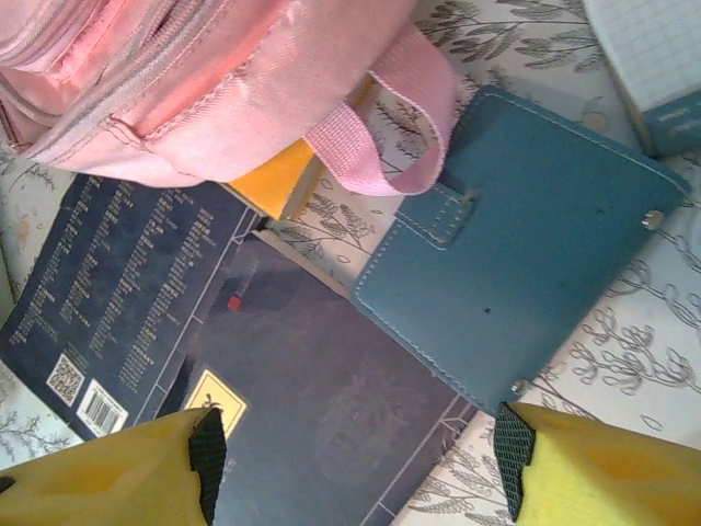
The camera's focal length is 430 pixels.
Quick one: left or right to line the gripper up with the light pink fabric backpack at (149,92)? left
To get to the light pink fabric backpack at (149,92), must the pink strap at (412,68) move right or left in the picture? left
If the gripper has to avoid the light pink fabric backpack at (149,92), which way should it move vertically in the image, up or down? down
